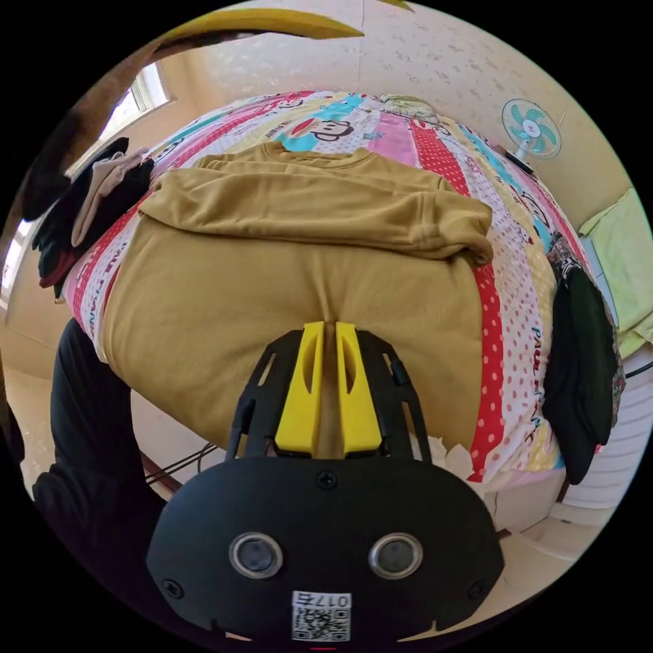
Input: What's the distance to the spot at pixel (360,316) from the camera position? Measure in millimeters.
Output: 168
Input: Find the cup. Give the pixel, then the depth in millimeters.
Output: No cup in this image
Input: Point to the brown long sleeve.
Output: (300,271)
